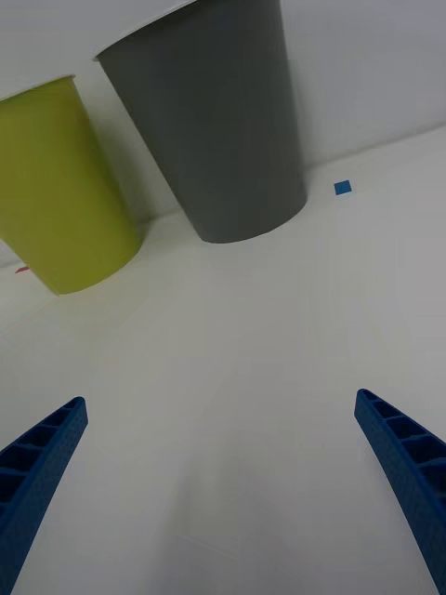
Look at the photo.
Q1. Please tell me the depth of the point at (x=70, y=262) as seen from the camera.
A1. around 18.8 inches

Q2. Could you estimate how far the point at (x=101, y=426) is from the camera?
A2. around 10.9 inches

Q3. What's the camera depth reading for the point at (x=389, y=151)?
A3. around 19.9 inches

Q4. For this image, is the point at (x=88, y=524) less than 20 inches away from the camera? Yes or no?
A4. yes

Q5. am i right that the point at (x=362, y=326) is further from camera than the point at (x=64, y=242)
Yes or no?
A5. no

